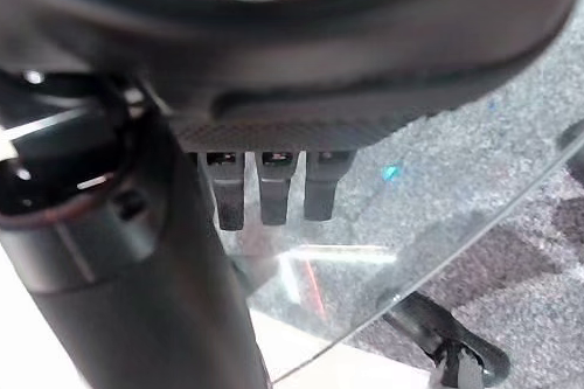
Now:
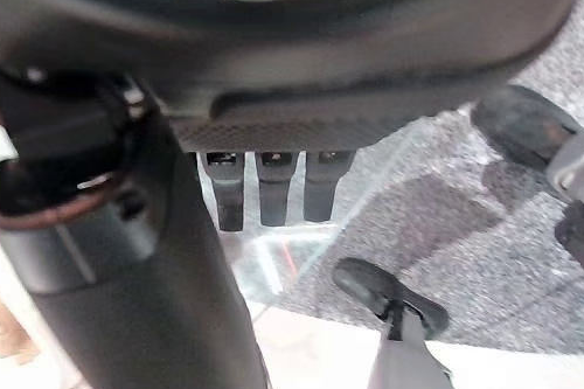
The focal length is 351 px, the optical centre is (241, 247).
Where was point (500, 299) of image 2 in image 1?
[572, 349]
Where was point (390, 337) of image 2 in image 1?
[444, 382]
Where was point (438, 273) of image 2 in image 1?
[502, 314]
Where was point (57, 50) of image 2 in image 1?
on the gripper
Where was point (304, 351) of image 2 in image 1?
[337, 382]
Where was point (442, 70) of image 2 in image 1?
on the gripper
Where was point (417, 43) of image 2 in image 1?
on the gripper
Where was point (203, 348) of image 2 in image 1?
on the gripper
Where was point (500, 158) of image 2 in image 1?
out of view
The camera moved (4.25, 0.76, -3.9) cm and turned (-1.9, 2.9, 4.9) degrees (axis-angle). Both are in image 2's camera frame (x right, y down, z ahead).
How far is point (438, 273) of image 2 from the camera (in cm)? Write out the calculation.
Match in image 1: (502, 314)
Lens distortion: small
With the camera's turn undone = (502, 314) rotated by (1.9, -2.9, -4.9) degrees = (478, 279)
Disparity in x = 478 − 438 = 40 px
Pixels from centre = 478 − 241 = 237 px
Depth = (focal length × move right − pixels from centre × move ahead) / disparity = (351 × 4.25 − 237 × (-3.9)) / 40 = (1491.75 − (-924.3)) / 40 = 2416.05 / 40 = 60.4 cm
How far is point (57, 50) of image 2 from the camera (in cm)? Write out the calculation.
Match in image 1: it moves with the camera, so can't triangulate
Depth ≈ 5.1 cm
